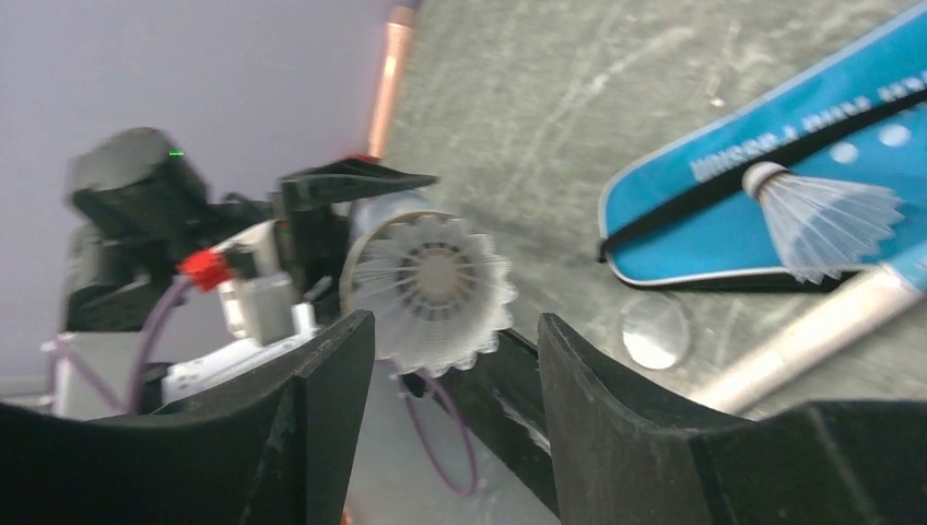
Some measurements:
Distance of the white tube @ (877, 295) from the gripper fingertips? about 25.2 centimetres
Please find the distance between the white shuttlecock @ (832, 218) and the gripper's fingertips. about 23.7 centimetres
